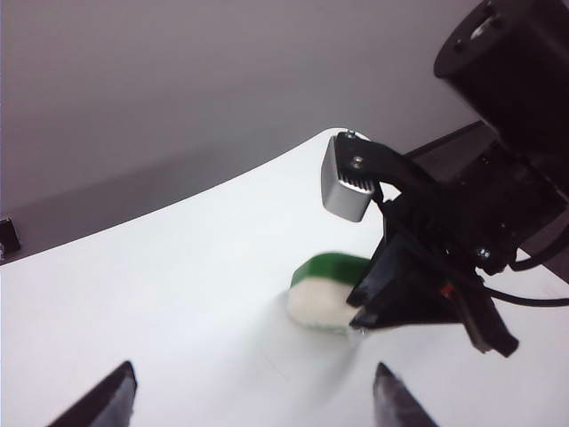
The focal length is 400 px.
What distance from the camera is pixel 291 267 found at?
0.447 m

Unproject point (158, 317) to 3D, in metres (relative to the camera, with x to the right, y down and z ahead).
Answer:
(-0.123, 0.094, 0.372)

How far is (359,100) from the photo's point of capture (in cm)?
122.0

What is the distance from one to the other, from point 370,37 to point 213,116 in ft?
1.558

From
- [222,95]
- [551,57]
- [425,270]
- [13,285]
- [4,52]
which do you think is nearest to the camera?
[551,57]

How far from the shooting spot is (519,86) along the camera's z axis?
170 millimetres

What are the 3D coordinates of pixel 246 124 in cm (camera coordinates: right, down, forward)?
(-11.2, -22.1, 99.5)

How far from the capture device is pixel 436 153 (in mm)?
1774

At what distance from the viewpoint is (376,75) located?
119.0cm

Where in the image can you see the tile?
(324, 288)

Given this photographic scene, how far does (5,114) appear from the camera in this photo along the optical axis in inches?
24.70

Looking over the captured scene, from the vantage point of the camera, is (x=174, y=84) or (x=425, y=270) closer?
(x=425, y=270)

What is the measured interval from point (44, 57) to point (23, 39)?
0.038 metres

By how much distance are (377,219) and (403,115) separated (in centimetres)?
104.3

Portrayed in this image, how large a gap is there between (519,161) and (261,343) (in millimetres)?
265

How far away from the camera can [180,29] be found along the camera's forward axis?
72.5 cm

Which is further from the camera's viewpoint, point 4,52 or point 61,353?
point 4,52

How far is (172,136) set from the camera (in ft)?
2.855
